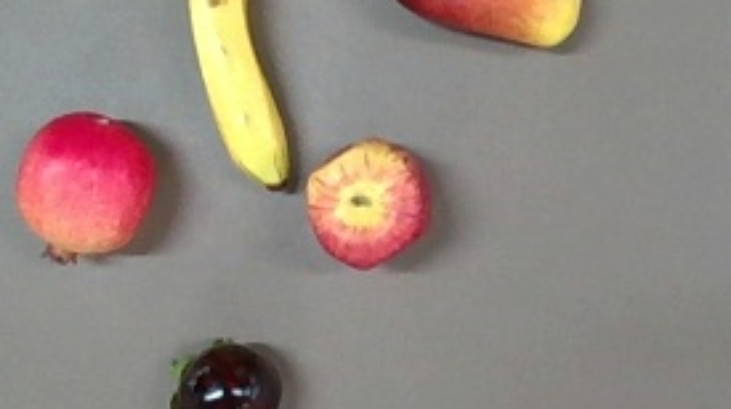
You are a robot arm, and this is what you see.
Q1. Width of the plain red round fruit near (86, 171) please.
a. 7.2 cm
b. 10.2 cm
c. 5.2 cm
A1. a. 7.2 cm

